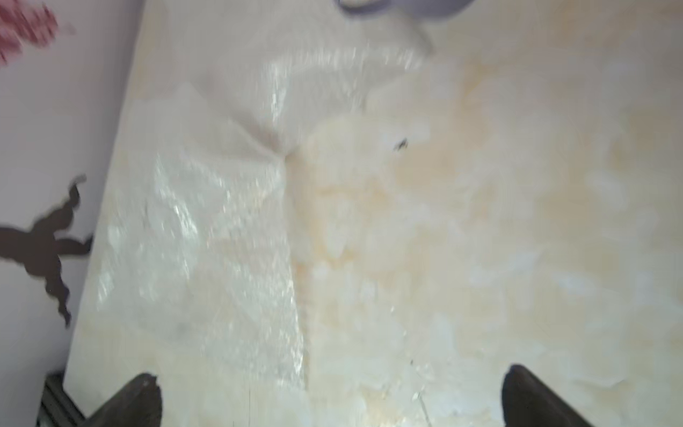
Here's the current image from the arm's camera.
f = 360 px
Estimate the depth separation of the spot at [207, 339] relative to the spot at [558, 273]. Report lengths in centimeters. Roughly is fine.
about 18 cm
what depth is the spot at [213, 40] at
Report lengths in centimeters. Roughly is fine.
about 48 cm
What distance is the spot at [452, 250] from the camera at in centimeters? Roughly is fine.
about 28 cm
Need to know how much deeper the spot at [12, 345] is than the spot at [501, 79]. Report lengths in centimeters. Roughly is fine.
about 33 cm
